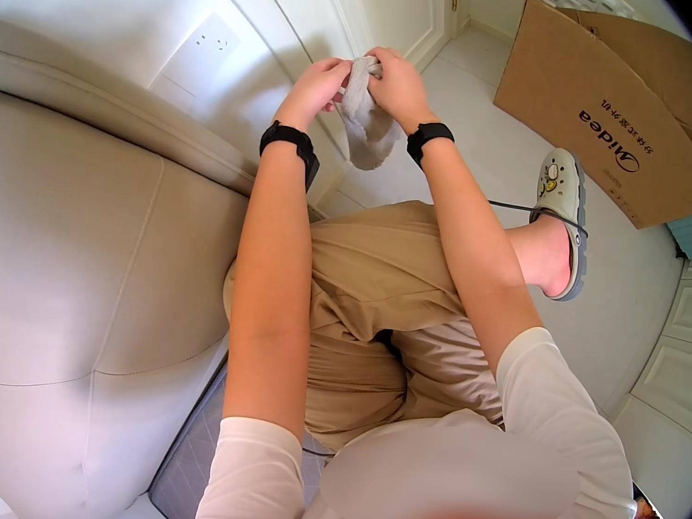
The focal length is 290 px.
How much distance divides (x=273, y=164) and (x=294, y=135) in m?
0.047

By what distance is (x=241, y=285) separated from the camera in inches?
10.01

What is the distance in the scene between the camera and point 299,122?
0.995 ft

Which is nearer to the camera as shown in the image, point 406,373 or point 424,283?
point 424,283

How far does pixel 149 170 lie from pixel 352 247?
0.751 ft

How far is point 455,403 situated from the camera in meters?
0.379

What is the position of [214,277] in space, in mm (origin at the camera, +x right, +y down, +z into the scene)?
(-164, 21, 331)

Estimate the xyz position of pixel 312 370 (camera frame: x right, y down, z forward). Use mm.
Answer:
(-42, 142, 346)

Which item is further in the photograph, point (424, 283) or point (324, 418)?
point (324, 418)

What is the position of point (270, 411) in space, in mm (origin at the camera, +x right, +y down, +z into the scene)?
(-61, 126, 207)

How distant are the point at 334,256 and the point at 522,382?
24.0 centimetres

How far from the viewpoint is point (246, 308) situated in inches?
9.68

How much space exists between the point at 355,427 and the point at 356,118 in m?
0.472

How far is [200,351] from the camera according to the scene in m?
0.376

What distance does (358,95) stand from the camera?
0.364 meters

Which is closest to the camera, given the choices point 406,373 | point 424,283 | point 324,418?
point 424,283

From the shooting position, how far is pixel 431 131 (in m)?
0.325

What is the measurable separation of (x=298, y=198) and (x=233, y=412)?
8.55 inches

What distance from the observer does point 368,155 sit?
0.499 meters

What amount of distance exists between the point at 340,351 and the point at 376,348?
0.073m

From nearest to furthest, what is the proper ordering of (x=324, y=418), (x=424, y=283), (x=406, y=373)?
(x=424, y=283) → (x=324, y=418) → (x=406, y=373)

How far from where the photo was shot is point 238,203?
324mm
